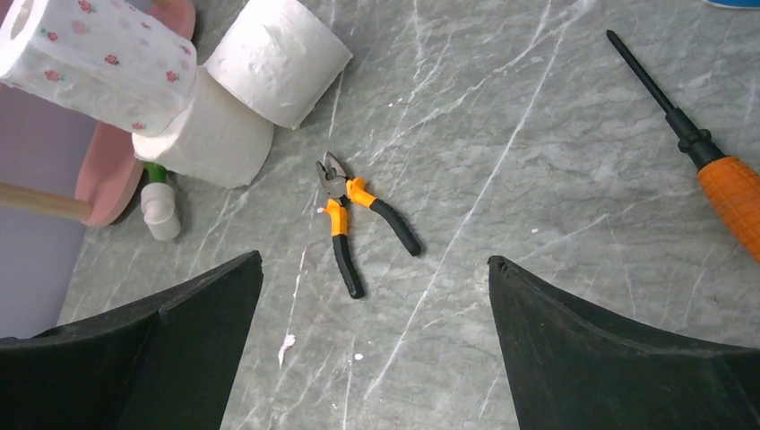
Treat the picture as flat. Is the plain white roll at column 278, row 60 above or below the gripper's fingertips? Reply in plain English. The plain white roll at column 278, row 60 appears above the gripper's fingertips in the picture.
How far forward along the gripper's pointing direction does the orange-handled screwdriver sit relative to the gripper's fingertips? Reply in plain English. Looks like 6.3 cm.
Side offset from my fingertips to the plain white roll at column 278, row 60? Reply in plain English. Roughly 9.3 cm to the left for the plain white roll at column 278, row 60.
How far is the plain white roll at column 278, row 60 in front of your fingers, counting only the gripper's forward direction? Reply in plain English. Approx. 24.8 cm.
